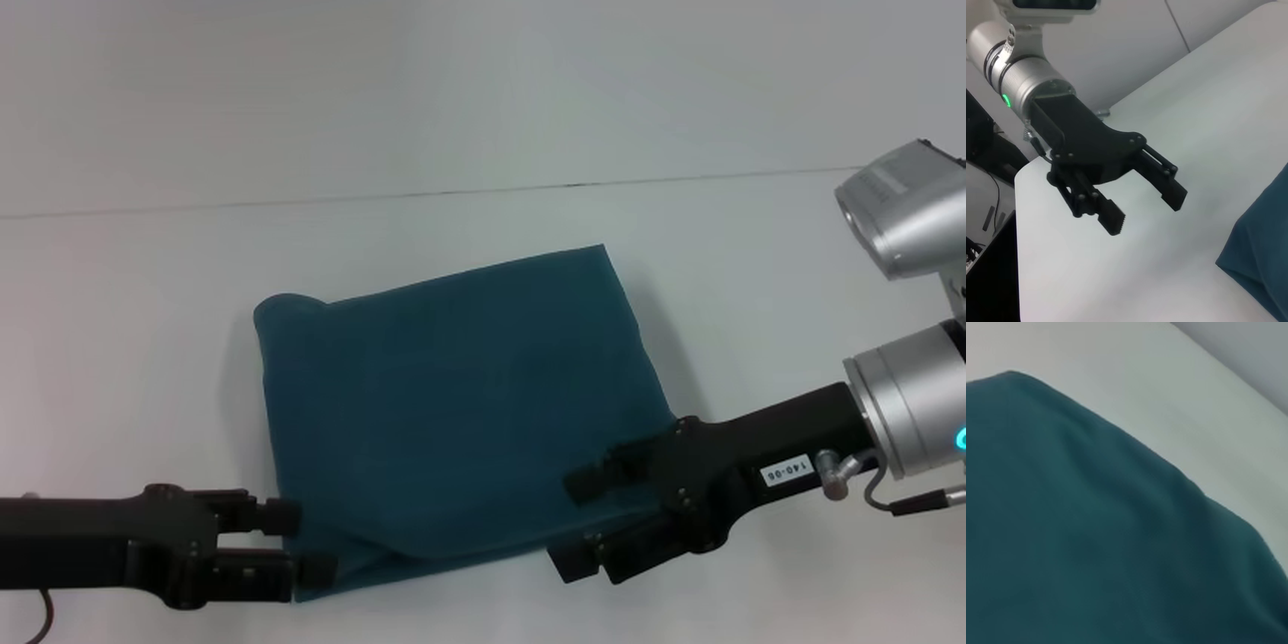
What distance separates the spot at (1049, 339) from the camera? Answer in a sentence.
I'd say 679 mm.

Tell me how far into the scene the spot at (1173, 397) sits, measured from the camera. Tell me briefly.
Somewhere near 725 mm.

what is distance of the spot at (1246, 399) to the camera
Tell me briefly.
822 mm.

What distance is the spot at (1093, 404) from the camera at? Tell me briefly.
About 627 mm.

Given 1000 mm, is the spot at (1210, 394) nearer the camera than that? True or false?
true

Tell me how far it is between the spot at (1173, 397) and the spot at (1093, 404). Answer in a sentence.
The distance is about 117 mm.

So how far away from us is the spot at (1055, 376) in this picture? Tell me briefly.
Somewhere near 631 mm.

